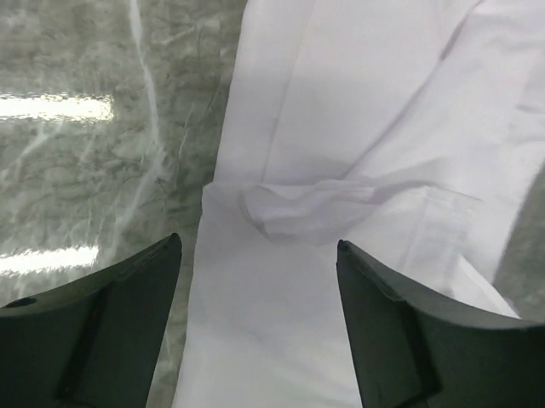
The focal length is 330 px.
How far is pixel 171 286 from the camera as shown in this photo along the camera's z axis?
5.41 inches

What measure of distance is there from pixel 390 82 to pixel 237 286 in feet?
0.541

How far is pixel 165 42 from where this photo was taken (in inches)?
6.77

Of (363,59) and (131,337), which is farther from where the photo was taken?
(363,59)

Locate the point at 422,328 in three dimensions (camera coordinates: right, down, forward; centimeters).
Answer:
(3.1, 2.5, 6.7)

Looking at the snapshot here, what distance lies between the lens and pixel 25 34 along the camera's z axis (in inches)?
5.98

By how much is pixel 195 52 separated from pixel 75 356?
157 mm

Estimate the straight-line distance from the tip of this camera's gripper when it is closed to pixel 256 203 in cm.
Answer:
5.3

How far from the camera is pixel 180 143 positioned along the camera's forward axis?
187 millimetres

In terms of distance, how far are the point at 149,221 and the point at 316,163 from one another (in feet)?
0.360

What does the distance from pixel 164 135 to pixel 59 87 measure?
0.176 ft

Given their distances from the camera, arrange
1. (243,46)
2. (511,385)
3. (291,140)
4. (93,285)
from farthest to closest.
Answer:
(291,140) → (243,46) → (93,285) → (511,385)

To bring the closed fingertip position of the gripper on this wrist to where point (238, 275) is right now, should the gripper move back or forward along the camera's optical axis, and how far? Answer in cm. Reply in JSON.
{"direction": "forward", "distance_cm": 5.0}

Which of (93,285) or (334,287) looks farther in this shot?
(334,287)

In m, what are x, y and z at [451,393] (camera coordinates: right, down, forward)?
(0.033, 0.035, 0.061)

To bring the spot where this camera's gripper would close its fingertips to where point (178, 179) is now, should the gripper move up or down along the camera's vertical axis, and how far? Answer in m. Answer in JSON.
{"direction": "up", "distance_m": 0.033}

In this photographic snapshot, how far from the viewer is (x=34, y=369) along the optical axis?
0.201ft

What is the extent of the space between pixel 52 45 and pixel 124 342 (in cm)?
14.4

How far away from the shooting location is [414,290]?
90mm

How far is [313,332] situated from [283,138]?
4.92 inches

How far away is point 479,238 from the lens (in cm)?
27.6

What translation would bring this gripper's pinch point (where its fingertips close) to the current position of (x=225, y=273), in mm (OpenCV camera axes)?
(-21, 22, 48)

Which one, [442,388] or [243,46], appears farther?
[243,46]

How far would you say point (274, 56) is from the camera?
0.193 m

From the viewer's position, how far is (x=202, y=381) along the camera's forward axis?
0.200 meters

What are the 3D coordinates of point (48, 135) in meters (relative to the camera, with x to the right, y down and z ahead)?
(-0.111, -0.035, 0.165)

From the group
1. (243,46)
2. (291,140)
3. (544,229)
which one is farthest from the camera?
(544,229)
